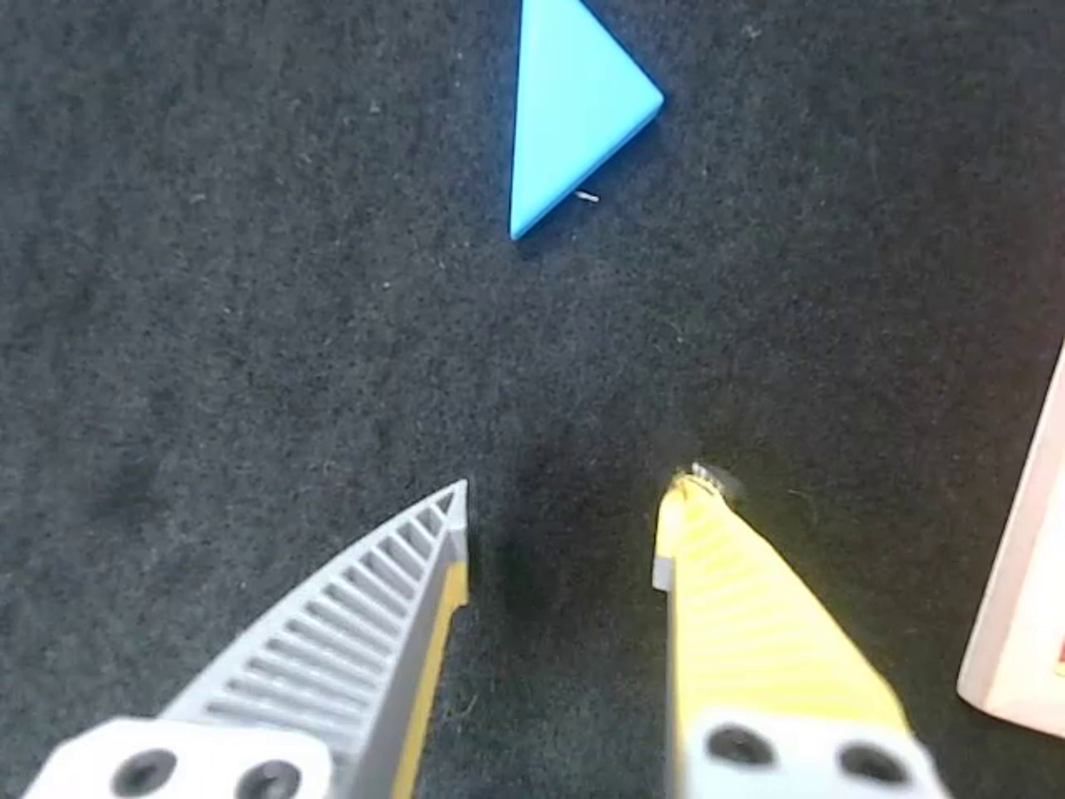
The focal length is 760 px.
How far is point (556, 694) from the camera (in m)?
0.140
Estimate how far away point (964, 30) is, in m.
0.135
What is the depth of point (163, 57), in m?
0.140
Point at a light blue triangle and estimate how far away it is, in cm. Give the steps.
Location: (574, 104)
Opposite edges: (515, 118), (646, 125)
Apparent span = √((646 - 515)² + (125 - 118)²) = 131 px
True span ≈ 2.3 cm
Depth = focal length × true span / apparent span = 760 × 2.3 / 131 = 13.3 cm
